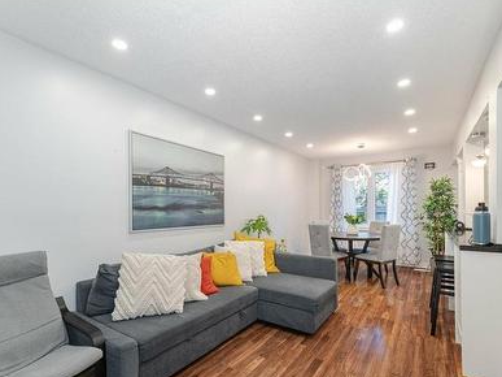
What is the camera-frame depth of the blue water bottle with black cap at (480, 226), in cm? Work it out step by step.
Opposite edges: (481, 202), (481, 245)
Physical size across the view: about 31.1 cm
Size in the image = 245 - 202 = 43 px
Focal length: about 250 px
Distance = focal length * physical size / size in the image = 250 * 31.1 / 43 = 180.8 cm
